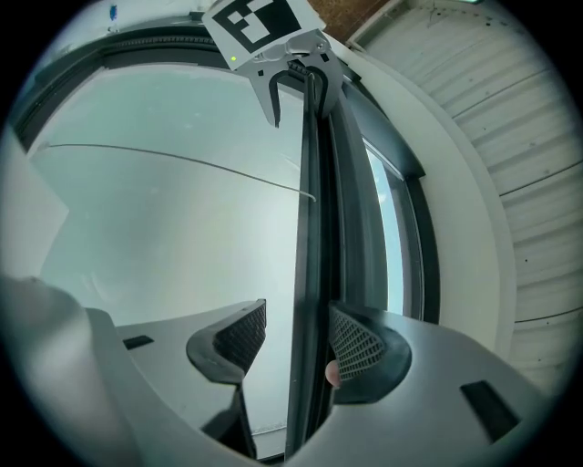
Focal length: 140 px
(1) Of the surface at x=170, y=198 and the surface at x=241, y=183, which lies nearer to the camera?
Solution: The surface at x=170, y=198.
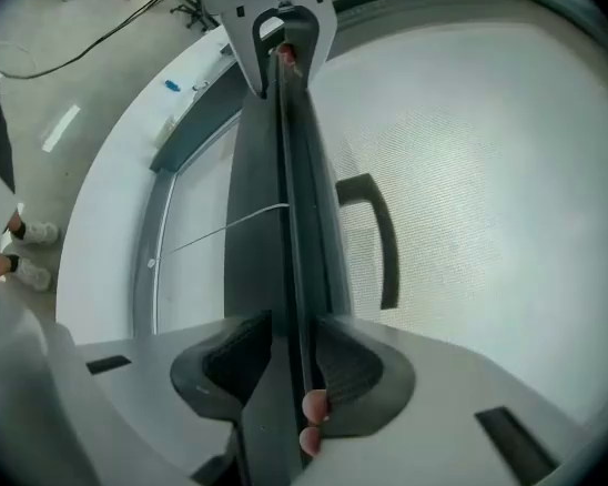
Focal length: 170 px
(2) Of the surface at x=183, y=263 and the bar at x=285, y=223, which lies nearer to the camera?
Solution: The bar at x=285, y=223.
